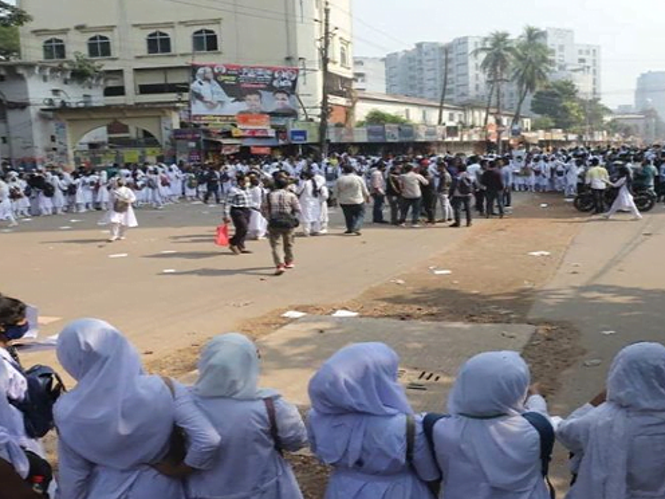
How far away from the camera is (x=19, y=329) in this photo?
140 inches

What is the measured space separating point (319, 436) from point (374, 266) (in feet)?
27.0

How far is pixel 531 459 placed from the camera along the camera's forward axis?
2.40m

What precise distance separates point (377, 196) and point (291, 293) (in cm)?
754

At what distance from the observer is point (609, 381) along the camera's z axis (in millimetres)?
2500

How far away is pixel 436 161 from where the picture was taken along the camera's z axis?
19.6 meters

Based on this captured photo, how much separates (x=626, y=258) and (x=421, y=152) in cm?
3484

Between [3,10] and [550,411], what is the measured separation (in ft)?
64.5

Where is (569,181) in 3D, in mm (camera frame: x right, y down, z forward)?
(7849, -2249, 22724)

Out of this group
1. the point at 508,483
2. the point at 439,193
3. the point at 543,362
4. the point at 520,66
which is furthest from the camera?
the point at 520,66

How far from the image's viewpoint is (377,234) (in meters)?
14.6

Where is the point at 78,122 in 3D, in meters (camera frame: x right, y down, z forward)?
(-12.94, -6.49, 37.21)

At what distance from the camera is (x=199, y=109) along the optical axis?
34904 mm

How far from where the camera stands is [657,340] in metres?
6.18

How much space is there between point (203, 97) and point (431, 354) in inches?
1214

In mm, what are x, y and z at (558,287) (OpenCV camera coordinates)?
(2837, 481, 8623)

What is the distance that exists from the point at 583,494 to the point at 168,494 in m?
1.56

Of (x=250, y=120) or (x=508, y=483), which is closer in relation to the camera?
(x=508, y=483)

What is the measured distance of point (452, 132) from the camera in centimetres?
4885

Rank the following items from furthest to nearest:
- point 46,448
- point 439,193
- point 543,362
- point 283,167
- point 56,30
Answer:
point 56,30 > point 283,167 > point 439,193 > point 543,362 > point 46,448

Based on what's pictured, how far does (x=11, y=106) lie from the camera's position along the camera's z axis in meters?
35.9

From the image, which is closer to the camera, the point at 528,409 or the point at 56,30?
the point at 528,409
